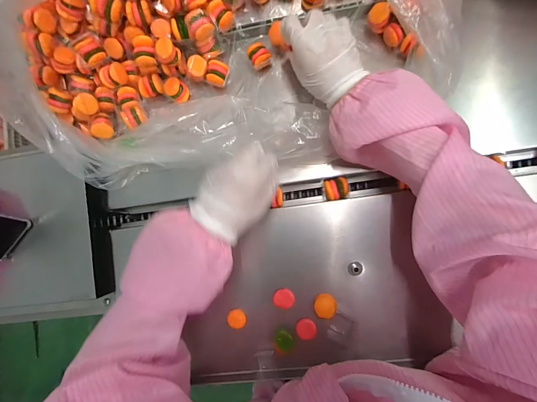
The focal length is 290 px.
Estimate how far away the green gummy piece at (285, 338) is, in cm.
40.4
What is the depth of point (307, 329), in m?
0.407
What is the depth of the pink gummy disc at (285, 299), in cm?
41.4
